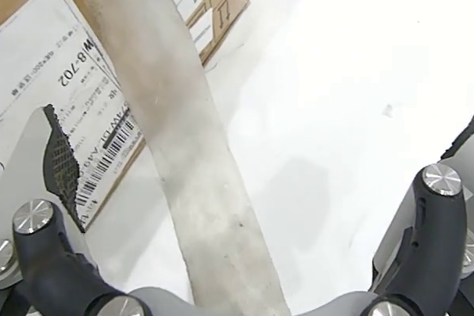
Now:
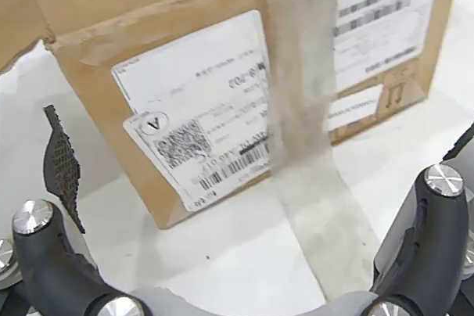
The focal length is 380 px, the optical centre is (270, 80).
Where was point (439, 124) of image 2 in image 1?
[336, 127]
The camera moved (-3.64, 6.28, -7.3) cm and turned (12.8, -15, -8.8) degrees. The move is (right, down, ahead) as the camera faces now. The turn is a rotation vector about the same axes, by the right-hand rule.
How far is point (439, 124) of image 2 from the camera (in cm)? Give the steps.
Match in image 1: (336, 127)
Lens distortion: small
With the camera's turn undone = (336, 127) rotated by (-12.8, 15, 8.8) degrees = (437, 245)
Parallax in y = 245 − 124 = 121 px
Pixels from centre = 245 − 80 = 165 px
Depth = (focal length × move down − pixels from centre × move ahead) ÷ parallax = (380 × 6.28 − 165 × (-7.3)) ÷ 121 = (2386.4 − (-1204.5)) ÷ 121 = 3590.9 ÷ 121 = 29.7 cm
